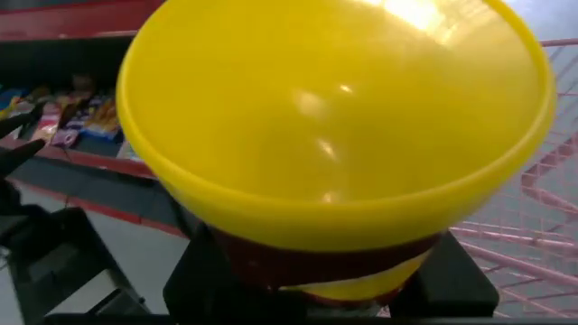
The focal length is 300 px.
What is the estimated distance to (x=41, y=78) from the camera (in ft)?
3.976

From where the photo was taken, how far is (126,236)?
4.045 feet

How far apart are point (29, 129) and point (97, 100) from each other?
28.9cm

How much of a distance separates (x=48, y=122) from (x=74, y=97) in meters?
0.123

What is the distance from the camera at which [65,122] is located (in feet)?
3.206

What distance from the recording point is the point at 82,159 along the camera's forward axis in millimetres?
896

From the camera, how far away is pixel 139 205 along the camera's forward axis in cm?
121.4

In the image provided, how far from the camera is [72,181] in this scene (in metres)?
1.415

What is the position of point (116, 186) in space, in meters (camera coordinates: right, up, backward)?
(-0.758, -0.113, -1.315)

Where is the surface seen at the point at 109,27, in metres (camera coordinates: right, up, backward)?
(-0.221, 0.166, -0.367)

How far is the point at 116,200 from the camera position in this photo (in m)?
1.269

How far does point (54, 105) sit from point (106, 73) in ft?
0.664

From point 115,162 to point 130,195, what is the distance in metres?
0.489

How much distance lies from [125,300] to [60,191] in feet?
3.865

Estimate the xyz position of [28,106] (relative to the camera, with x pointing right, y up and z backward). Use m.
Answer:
(-0.950, 0.202, -1.084)

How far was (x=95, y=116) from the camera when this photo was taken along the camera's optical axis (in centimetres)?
91.4

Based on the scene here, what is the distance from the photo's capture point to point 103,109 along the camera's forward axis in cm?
92.2

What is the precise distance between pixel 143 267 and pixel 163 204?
9.83 inches
